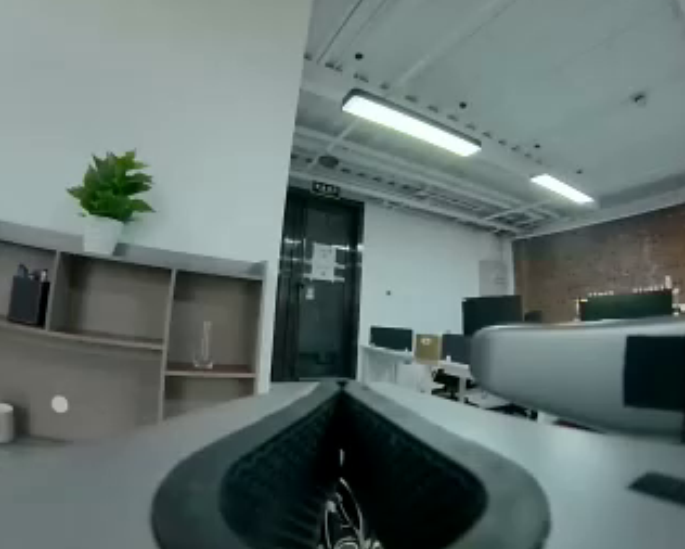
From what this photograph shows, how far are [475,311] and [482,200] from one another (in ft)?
7.305

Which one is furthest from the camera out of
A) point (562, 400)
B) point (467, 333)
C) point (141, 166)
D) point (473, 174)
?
point (473, 174)

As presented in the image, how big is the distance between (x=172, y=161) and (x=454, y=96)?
2.304 metres

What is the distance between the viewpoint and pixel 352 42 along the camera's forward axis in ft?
6.032

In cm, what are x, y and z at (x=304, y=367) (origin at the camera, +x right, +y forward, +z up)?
(-46.5, 401.2, -116.0)

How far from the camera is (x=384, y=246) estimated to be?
4.453 metres

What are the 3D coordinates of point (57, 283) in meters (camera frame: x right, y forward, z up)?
(-0.724, 0.683, -0.045)

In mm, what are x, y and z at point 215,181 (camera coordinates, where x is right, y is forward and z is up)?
(-418, 995, 299)

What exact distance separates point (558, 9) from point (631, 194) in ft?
12.517

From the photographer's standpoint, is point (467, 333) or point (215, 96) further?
point (467, 333)

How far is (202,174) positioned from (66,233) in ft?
1.490

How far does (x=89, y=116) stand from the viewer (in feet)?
2.623

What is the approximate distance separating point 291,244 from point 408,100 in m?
2.279

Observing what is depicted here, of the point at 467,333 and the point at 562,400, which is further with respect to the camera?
the point at 467,333

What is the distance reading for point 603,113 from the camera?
221.1cm

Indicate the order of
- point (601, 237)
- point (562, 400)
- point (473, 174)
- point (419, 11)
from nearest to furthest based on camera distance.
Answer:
point (562, 400)
point (419, 11)
point (473, 174)
point (601, 237)

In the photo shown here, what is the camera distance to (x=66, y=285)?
2.452 feet

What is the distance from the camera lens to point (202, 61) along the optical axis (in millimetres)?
979

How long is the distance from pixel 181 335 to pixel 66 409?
40.8cm

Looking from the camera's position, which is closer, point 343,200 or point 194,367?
point 194,367

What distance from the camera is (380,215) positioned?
4467mm

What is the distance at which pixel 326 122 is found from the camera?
8.962 ft

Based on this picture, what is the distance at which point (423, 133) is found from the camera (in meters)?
2.137
